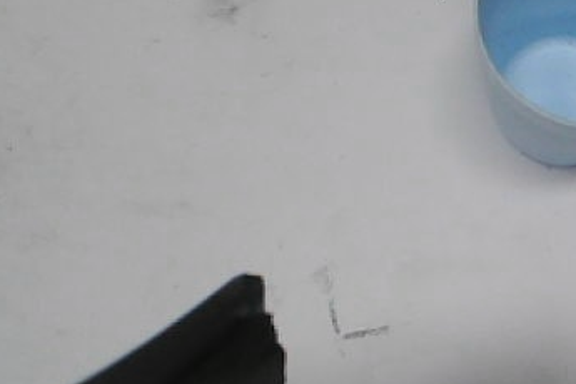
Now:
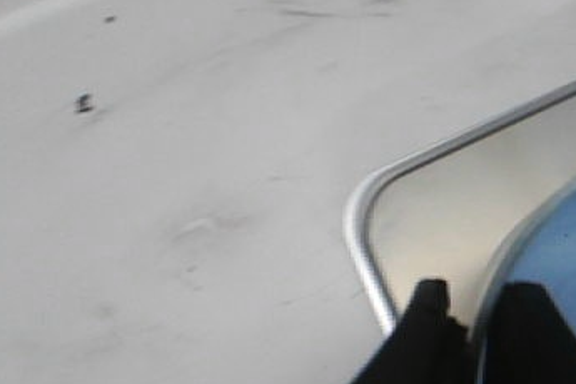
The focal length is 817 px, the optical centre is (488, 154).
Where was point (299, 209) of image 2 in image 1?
out of view
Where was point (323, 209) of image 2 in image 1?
out of view
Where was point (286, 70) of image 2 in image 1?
out of view
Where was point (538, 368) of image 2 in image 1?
on the gripper
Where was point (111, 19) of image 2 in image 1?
out of view
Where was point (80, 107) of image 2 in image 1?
out of view
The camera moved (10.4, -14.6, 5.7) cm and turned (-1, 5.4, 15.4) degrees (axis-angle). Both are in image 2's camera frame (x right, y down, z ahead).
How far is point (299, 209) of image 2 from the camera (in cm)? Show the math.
In image 1: out of view, so can't triangulate
Depth ≈ 31.0 cm
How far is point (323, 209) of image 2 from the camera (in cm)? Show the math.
In image 1: out of view, so can't triangulate
Depth ≈ 31.1 cm
